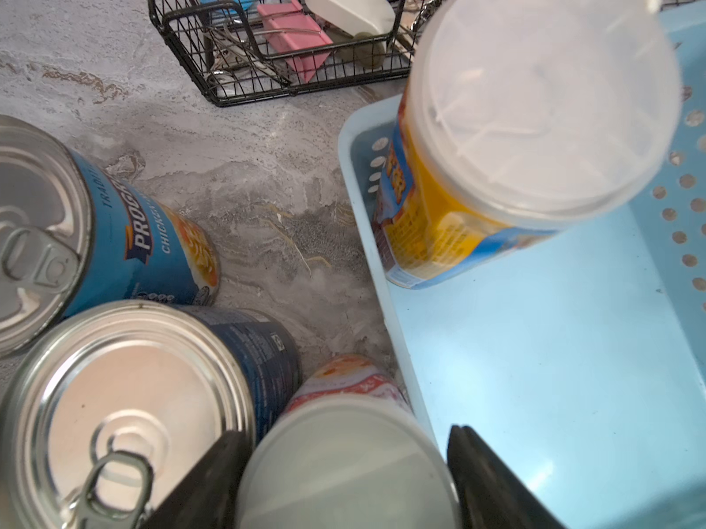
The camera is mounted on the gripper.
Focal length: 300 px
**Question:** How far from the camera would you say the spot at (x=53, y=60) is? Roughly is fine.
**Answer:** 0.23 m.

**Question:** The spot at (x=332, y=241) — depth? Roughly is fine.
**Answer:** 0.21 m.

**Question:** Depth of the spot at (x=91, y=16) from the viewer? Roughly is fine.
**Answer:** 0.23 m.

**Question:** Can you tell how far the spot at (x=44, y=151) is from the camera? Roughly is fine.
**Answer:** 0.11 m.

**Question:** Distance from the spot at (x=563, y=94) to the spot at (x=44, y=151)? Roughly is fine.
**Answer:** 0.16 m.

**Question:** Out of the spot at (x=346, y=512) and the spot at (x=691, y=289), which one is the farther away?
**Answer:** The spot at (x=691, y=289).

